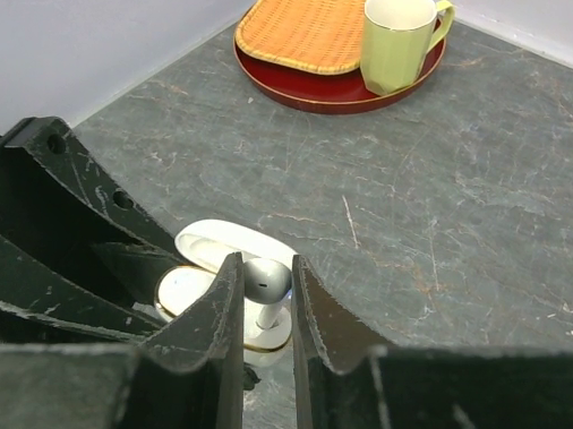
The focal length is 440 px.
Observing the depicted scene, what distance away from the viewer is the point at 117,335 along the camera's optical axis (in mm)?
155

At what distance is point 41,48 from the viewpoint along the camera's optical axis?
57.4cm

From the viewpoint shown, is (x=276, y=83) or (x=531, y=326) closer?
(x=531, y=326)

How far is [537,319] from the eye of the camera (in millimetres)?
414

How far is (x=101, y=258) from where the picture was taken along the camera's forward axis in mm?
197

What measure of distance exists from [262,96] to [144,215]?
45.2 cm

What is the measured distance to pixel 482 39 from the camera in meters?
0.65

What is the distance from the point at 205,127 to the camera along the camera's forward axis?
0.58m

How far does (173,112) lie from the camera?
0.60 m

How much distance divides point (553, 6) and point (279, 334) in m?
0.66

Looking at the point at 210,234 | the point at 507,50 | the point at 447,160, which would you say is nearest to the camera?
the point at 210,234

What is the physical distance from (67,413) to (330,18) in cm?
71.5

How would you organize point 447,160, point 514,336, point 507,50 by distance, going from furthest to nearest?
point 507,50, point 447,160, point 514,336

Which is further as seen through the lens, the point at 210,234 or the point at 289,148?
the point at 289,148

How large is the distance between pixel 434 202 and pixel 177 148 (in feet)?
1.04

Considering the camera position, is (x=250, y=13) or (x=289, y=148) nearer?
(x=289, y=148)

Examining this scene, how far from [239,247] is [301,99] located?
0.44 metres

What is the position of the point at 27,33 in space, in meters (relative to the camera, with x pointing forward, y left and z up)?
(0.551, 0.332, 0.233)

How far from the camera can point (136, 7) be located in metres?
0.64

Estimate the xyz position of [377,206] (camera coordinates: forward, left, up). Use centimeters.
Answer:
(49.4, -10.1, 0.9)

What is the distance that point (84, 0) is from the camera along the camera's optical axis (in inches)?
22.86

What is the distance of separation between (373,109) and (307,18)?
205mm

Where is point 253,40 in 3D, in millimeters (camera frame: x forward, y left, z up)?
(633, 48, 252)
